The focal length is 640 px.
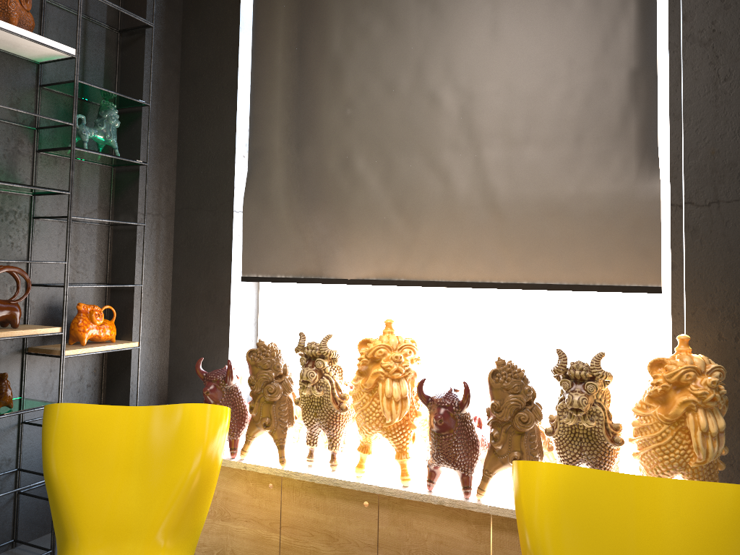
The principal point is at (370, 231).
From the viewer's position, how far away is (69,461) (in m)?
2.16

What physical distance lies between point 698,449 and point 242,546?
191cm

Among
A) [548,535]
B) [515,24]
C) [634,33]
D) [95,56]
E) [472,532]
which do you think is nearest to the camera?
[548,535]

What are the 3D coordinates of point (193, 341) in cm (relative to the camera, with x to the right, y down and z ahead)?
(-104, 65, 375)

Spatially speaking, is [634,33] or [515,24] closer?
[634,33]

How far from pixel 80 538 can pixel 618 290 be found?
7.46 feet

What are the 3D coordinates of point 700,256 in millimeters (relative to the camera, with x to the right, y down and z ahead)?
(1279, 99, 2472)

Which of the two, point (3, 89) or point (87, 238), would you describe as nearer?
point (3, 89)

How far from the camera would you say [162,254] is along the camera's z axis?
378cm

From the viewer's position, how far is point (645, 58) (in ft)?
9.26

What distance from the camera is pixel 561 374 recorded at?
2281 mm

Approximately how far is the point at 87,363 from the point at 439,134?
7.45 feet

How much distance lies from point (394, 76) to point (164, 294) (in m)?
1.85

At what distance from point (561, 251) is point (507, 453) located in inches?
39.2

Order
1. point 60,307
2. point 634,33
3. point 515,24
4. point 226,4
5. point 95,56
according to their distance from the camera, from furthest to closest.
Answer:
point 226,4
point 95,56
point 60,307
point 515,24
point 634,33

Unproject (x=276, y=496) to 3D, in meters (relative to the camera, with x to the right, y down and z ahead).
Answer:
(-0.40, 1.14, 2.74)

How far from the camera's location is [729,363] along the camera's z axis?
2408 millimetres

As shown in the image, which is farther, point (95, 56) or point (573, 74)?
point (95, 56)

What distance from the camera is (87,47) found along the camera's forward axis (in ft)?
11.6

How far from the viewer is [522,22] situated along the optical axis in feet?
10.0

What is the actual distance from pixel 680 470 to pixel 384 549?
45.5 inches

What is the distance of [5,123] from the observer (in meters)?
3.08

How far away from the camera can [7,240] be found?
3.09 meters
